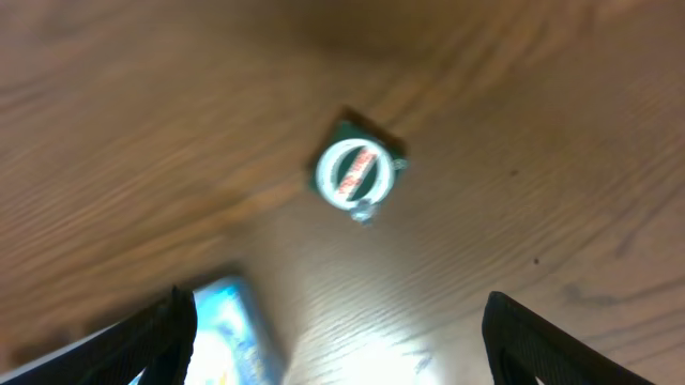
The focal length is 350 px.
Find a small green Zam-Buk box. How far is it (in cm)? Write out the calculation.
Position in the image: (358, 166)
Edge pixels: (324, 145), (390, 188)
Size in pixels = √((390 − 324)² + (188 − 145)²) = 79 px
Actual size ≈ 6.3 cm
Distance from the camera = focal length × actual size ÷ size in pixels = 350 × 6.3 ÷ 79 = 27.9 cm
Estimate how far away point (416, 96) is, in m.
0.295
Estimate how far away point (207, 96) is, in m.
0.309
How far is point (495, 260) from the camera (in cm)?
29.5
